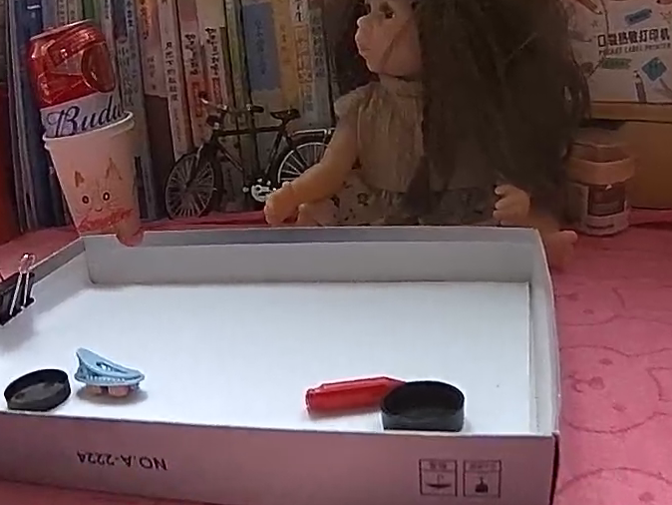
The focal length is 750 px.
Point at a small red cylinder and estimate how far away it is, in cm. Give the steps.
Location: (345, 395)
Edge pixels: (305, 403), (391, 390)
Apparent span = sqrt((391 - 305)^2 + (403 - 390)^2) = 87 px
True span: about 3.7 cm
Distance from the camera = focal length * true span / apparent span = 750 * 3.7 / 87 = 31.9 cm
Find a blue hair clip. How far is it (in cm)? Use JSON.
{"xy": [107, 369], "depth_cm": 33.2}
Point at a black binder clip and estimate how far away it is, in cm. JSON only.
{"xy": [11, 295], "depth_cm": 38.8}
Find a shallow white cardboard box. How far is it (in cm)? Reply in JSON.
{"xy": [210, 473], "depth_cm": 25.1}
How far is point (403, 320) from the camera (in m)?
0.40
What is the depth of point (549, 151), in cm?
46.7
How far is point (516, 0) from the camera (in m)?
0.42
